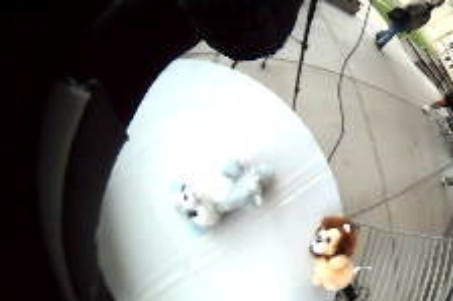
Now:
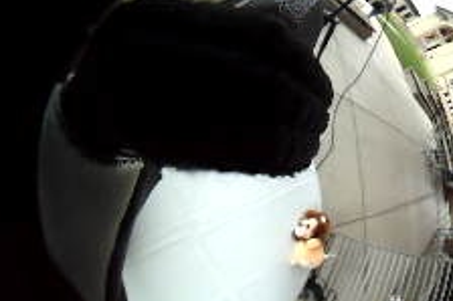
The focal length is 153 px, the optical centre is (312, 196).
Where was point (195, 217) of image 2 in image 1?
[186, 255]
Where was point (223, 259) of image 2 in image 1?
[232, 296]
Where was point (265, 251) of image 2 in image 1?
[281, 277]
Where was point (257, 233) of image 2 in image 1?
[267, 259]
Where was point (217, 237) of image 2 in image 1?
[218, 273]
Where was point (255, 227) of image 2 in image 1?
[263, 252]
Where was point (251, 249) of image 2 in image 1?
[263, 279]
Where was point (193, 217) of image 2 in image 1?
[184, 255]
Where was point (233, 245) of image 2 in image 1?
[240, 279]
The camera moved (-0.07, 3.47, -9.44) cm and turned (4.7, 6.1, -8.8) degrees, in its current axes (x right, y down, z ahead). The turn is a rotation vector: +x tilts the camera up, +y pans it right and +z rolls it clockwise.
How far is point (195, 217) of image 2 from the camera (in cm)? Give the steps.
Same point in image 1: (186, 255)
Lens distortion: too large to triangulate
Depth ≈ 25.4 cm
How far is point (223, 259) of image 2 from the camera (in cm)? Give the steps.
Same point in image 1: (232, 296)
Lens distortion: too large to triangulate
Depth ≈ 28.3 cm
